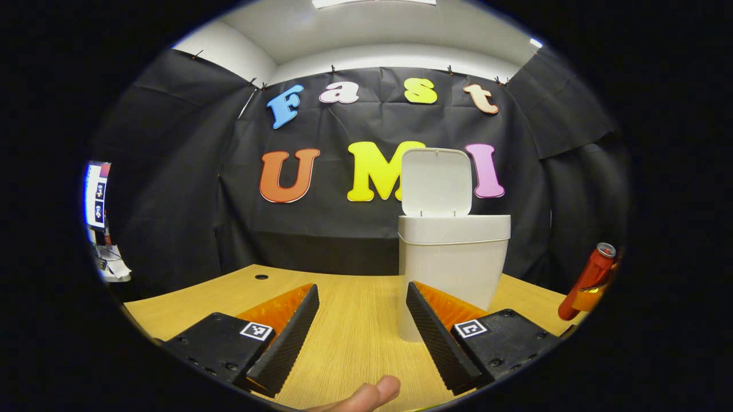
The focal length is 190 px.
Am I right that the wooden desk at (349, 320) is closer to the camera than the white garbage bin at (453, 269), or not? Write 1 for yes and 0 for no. 0
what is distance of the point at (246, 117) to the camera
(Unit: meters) ~0.770 m
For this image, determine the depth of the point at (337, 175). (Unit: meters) ~0.741 m
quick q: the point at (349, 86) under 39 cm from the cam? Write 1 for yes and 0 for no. 0
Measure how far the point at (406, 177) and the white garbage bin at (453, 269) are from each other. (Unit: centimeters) ~26.5 cm
